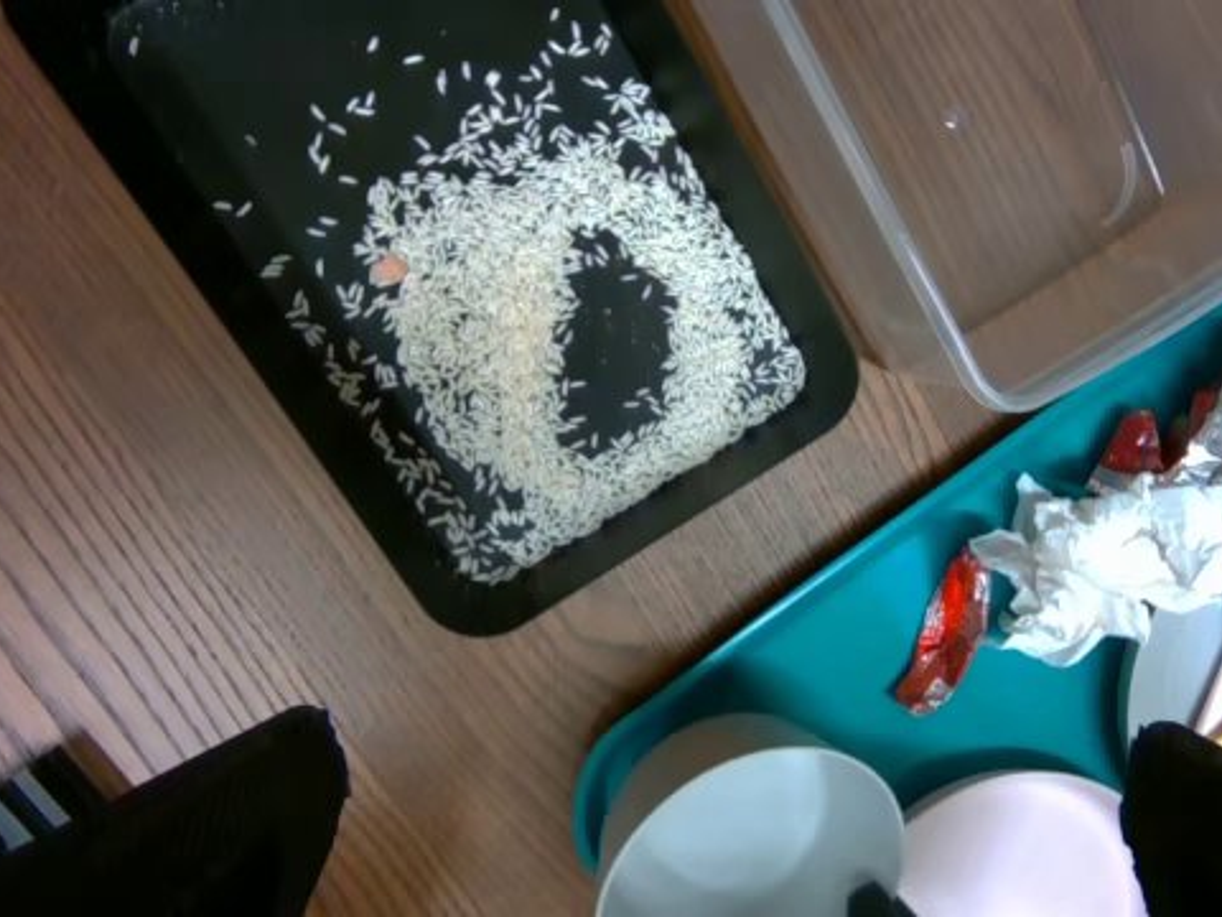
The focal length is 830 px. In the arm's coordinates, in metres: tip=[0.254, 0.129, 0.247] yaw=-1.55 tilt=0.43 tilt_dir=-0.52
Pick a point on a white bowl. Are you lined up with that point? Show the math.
White bowl: pixel (752, 826)
Where the gripper would land: (592, 484)
Gap right in the picture ≈ 0.064 m
Gap up in the picture ≈ -0.143 m
Picture right, in the arm's axes = (cos(yaw), sin(yaw)) = (cos(-1.55), sin(-1.55)) = (0.021, -1.000)
Picture up, in the arm's axes = (-sin(yaw), cos(yaw)) = (1.000, 0.021)
Move = gap right × picture right + gap up × picture up = 0.064 × (0.021, -1.000) + (-0.143) × (1.000, 0.021) = (-0.142, -0.067) m
Target = tip + move = (0.254, 0.129) + (-0.142, -0.067) = (0.112, 0.062) m
Length of the move = √((-0.142)² + (-0.067)²) = 0.157 m
Lined up (within 0.02 m)? 0.157 ≥ 0.02, so no
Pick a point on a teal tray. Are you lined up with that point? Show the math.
Teal tray: pixel (810, 666)
Where the gripper would land: (592, 484)
Gap right in the picture ≈ 0.095 m
Gap up in the picture ≈ -0.083 m
Picture right, in the arm's axes = (cos(yaw), sin(yaw)) = (cos(-1.55), sin(-1.55)) = (0.021, -1.000)
Picture up, in the arm's axes = (-sin(yaw), cos(yaw)) = (1.000, 0.021)
Move = gap right × picture right + gap up × picture up = 0.095 × (0.021, -1.000) + (-0.083) × (1.000, 0.021) = (-0.081, -0.097) m
Target = tip + move = (0.254, 0.129) + (-0.081, -0.097) = (0.173, 0.032) m
Length of the move = √((-0.081)² + (-0.097)²) = 0.126 m
Lined up (within 0.02 m)? 0.126 ≥ 0.02, so no
